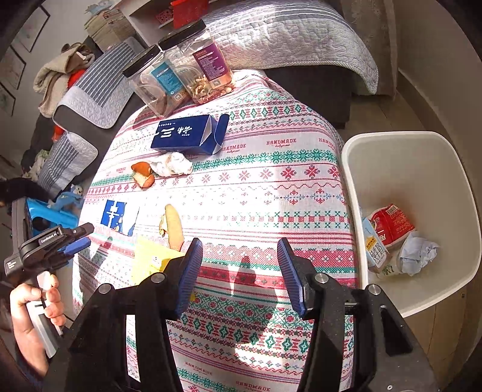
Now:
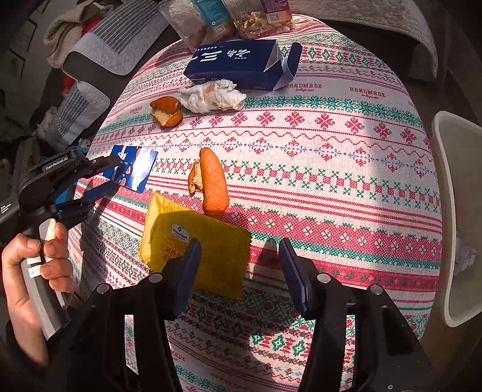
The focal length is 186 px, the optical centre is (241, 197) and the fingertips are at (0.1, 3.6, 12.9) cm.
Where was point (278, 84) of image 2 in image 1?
[215, 149]
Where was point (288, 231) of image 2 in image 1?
[231, 255]
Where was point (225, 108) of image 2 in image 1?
[179, 173]
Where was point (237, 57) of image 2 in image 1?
[183, 133]
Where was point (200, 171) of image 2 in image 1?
[165, 220]
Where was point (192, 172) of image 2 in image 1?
[161, 220]
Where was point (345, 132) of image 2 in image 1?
[258, 181]
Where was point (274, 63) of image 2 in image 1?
[207, 137]
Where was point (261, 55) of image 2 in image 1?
[199, 132]
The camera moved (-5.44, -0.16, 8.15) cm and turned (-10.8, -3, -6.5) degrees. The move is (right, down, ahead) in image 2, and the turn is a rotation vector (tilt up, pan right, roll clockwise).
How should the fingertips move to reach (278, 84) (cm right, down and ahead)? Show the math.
Same point in image 1: (215, 149)
Lens distortion: too large to triangulate
Depth: about 16.3 cm
Right of the camera: about 3.8 cm
Down from the camera: about -11.6 cm
Offset = (right, down, depth) - fingertips = (3.8, -11.6, 16.3) - (0.1, 3.6, 12.9) = (3.7, -15.2, 3.4) cm
Between the fingers? no
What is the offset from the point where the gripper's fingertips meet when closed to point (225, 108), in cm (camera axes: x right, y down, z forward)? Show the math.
Same point in image 1: (179, 173)
Lens distortion: small
Corrected for the turn = (179, 173) rotated by (10.8, 3, 6.5) degrees = (192, 130)
Disparity in x = 192 - 225 = -33 px
Pixels from centre = 192 - 241 = -49 px
Depth = (focal length * move right - pixels from centre * move ahead) / disparity = (186 * (-5.44) - (-49) * 8.15) / (-33) = (-1011.84 - (-399.35)) / (-33) = -612.49 / (-33) = 18.6 cm
Right of the camera: about -1.7 cm
Down from the camera: about -9.8 cm
Offset = (right, down, depth) - fingertips = (-1.7, -9.8, 18.6) - (0.1, 3.6, 12.9) = (-1.8, -13.4, 5.7) cm
Between the fingers? no
